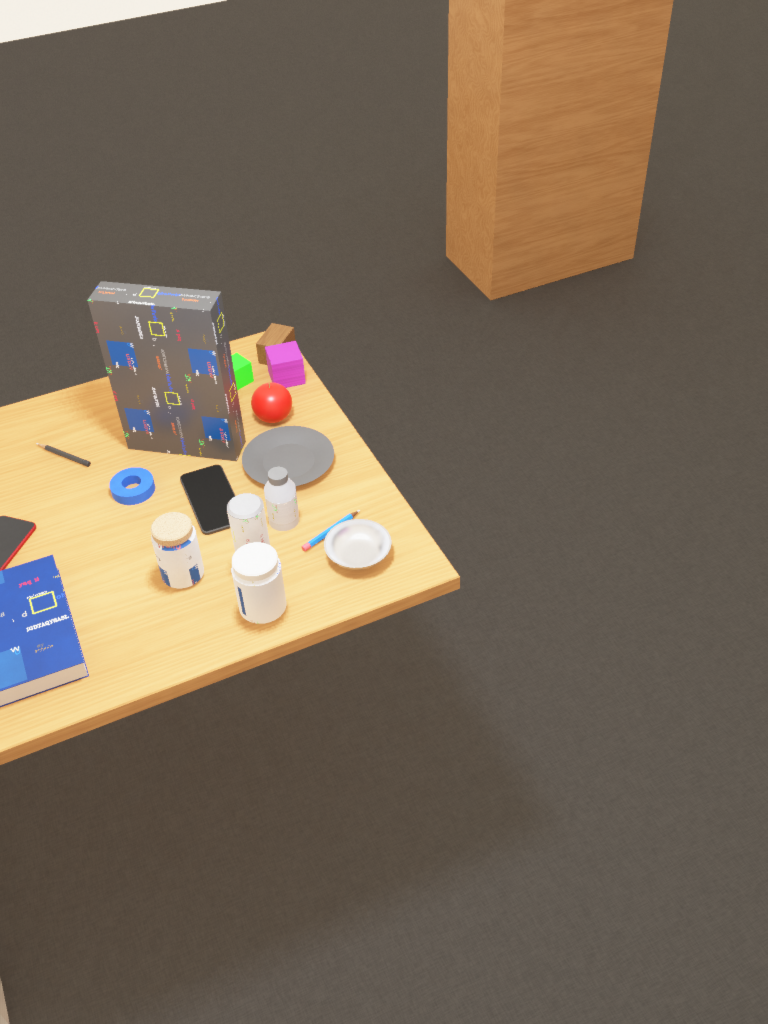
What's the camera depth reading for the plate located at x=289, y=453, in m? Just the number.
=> 1.75
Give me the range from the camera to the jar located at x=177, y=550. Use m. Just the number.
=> 1.48
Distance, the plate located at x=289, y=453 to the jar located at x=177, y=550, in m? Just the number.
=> 0.34
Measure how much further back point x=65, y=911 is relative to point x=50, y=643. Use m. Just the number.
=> 0.51
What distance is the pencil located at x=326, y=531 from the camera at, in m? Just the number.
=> 1.61
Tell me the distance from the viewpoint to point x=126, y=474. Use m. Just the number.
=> 1.70
